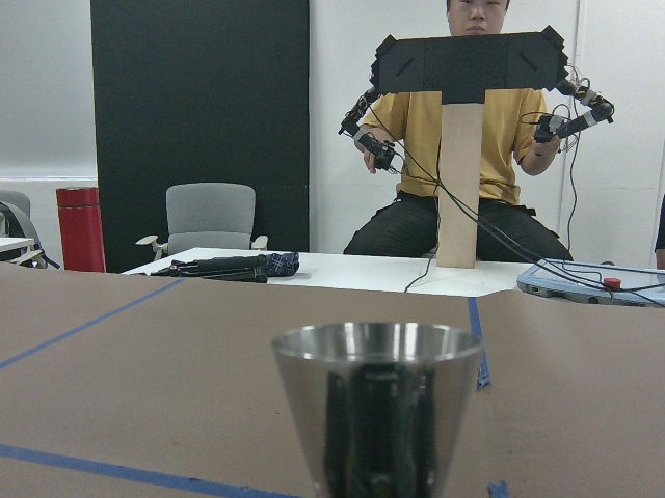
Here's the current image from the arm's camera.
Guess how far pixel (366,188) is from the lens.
2516 mm
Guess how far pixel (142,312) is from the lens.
556 mm
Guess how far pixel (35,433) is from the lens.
318 mm
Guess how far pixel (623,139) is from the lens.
2230 mm
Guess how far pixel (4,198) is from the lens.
2037 mm
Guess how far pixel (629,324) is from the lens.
513 mm
